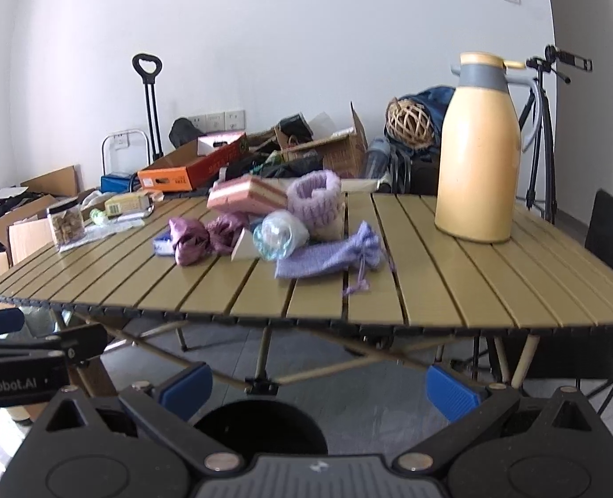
Please compare the spot at (323, 281) and the spot at (218, 249) and say which is nearer to the camera. Answer: The spot at (323, 281)
Is the spot at (209, 356) nearer than 67 in to the camera or not? Answer: Yes
Say the depth of the spot at (136, 105). Answer: About 51.4 in
